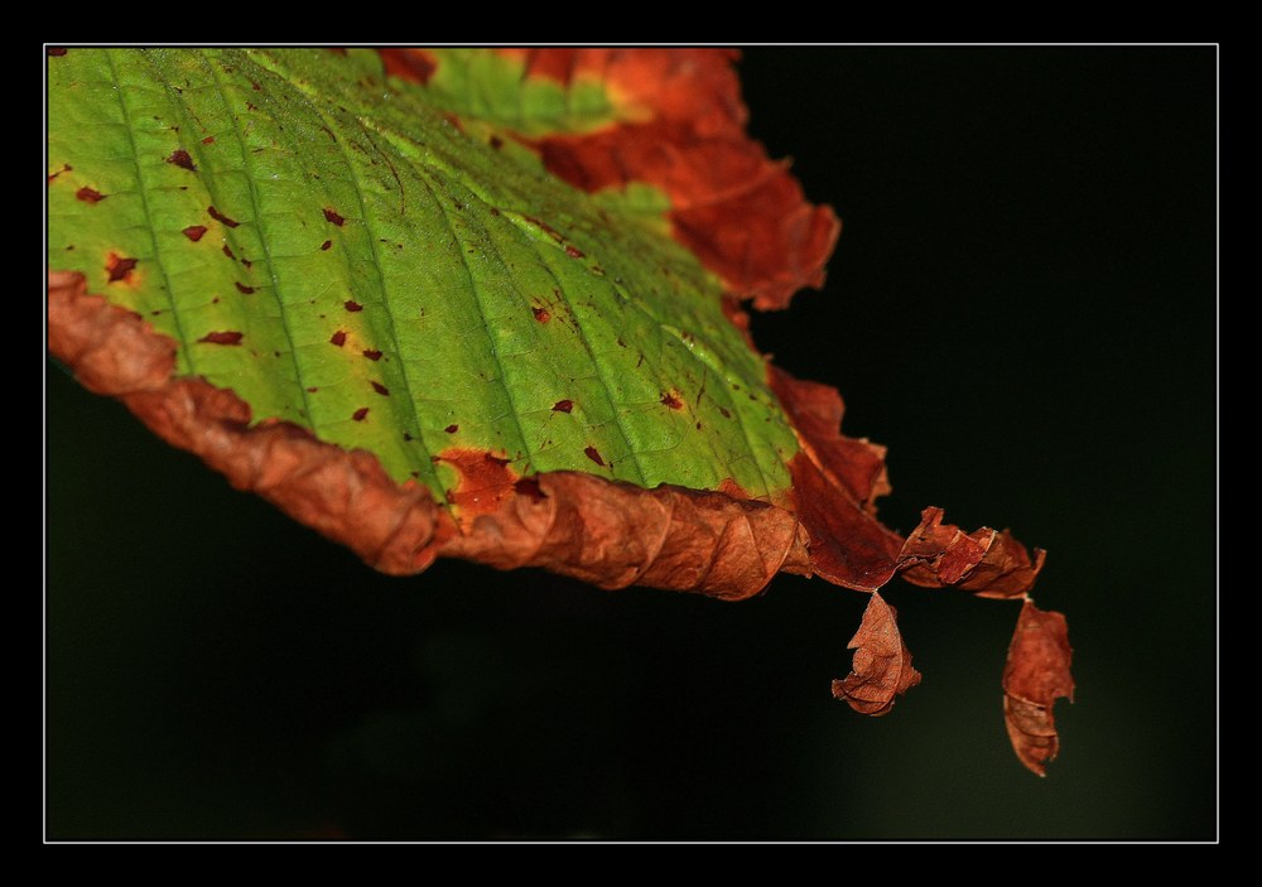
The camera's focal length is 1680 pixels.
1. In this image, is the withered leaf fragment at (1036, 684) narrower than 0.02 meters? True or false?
true
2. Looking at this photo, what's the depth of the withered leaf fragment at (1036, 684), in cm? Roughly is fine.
19 centimeters
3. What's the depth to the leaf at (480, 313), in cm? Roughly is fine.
19 centimeters
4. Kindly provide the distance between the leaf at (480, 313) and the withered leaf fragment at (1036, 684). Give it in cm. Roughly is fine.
8 centimeters
